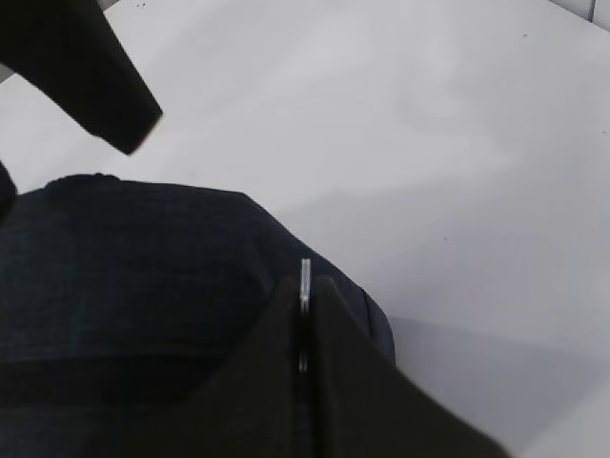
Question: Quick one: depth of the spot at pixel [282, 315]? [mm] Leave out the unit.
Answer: 96

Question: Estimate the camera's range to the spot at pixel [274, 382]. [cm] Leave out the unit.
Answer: 7.4

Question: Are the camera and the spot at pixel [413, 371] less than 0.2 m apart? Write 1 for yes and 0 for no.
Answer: 0

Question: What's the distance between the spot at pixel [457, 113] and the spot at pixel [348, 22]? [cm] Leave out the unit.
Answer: 16.2

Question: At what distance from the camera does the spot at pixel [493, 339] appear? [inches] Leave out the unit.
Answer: 10.2

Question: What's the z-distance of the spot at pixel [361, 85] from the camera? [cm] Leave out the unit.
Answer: 39.7

